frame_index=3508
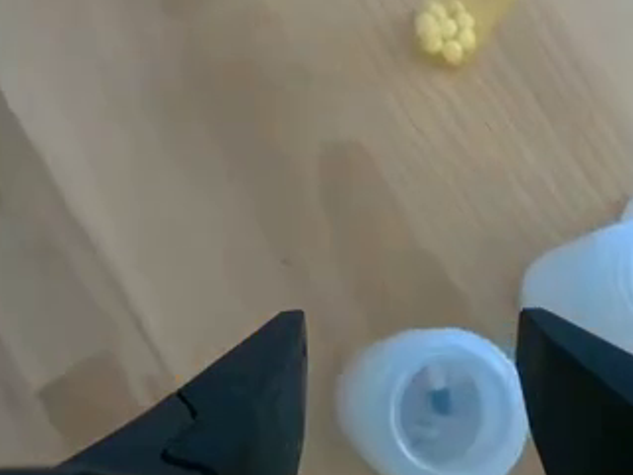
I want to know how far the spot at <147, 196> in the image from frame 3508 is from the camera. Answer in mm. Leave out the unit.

185

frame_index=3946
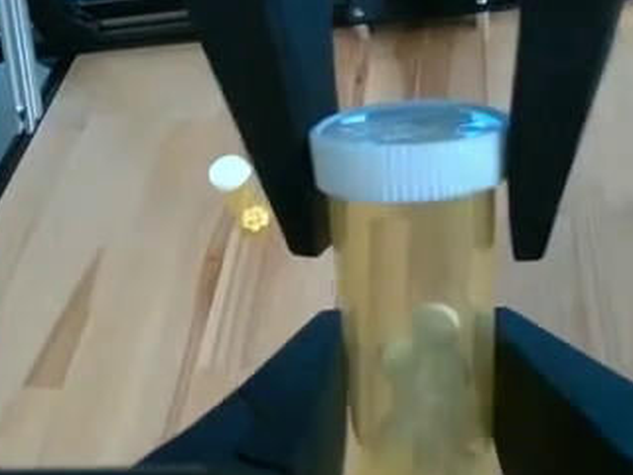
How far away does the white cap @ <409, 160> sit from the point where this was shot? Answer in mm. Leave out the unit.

79

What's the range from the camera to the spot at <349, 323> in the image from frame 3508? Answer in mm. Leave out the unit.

182

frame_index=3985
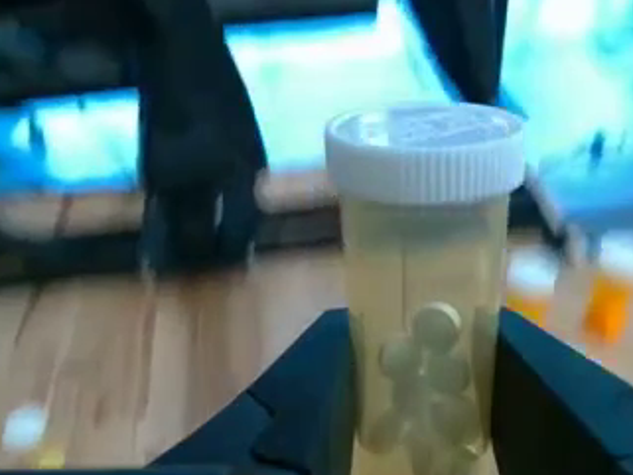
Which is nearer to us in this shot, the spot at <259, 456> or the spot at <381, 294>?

spot at <259, 456>

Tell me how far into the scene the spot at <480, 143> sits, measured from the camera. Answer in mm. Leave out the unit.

78

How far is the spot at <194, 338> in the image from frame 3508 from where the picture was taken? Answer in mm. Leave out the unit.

179

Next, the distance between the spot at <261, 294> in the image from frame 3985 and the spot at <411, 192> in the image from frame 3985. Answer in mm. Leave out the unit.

580

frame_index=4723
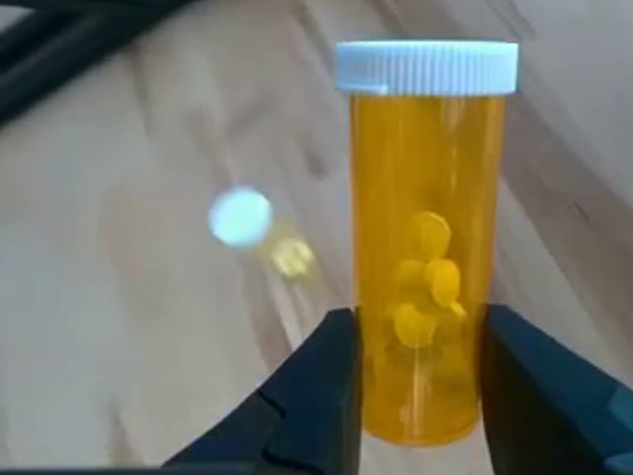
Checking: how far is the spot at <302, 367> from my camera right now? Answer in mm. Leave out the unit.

83

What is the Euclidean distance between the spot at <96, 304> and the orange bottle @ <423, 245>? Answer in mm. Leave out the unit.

327

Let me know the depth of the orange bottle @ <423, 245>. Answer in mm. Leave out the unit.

91

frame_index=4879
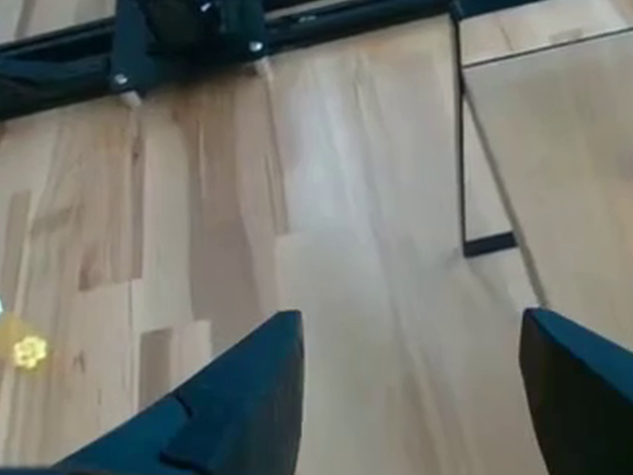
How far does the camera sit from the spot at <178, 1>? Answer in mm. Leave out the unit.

465

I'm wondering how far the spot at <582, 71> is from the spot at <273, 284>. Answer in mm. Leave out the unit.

223

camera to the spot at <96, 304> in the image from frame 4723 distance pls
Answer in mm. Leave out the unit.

383

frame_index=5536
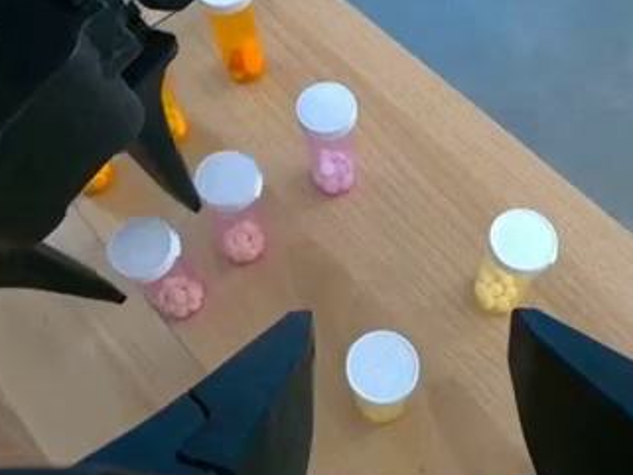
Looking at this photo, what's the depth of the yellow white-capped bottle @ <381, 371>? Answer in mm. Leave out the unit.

228

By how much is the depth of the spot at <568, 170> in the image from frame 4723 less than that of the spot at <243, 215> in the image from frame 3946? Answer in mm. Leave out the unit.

171

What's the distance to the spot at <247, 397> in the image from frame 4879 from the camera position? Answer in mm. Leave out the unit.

74

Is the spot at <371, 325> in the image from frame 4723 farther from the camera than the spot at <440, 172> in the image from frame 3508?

no

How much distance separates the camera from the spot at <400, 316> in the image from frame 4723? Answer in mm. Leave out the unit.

94

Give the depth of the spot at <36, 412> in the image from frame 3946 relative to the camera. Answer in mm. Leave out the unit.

437

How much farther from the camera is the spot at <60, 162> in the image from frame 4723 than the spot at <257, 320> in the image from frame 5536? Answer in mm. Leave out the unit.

137

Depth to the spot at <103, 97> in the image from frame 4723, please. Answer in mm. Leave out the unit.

449

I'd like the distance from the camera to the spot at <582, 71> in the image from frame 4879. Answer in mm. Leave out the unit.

248

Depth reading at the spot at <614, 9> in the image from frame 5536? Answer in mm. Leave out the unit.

1636

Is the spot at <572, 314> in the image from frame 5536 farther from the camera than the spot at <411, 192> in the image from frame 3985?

yes

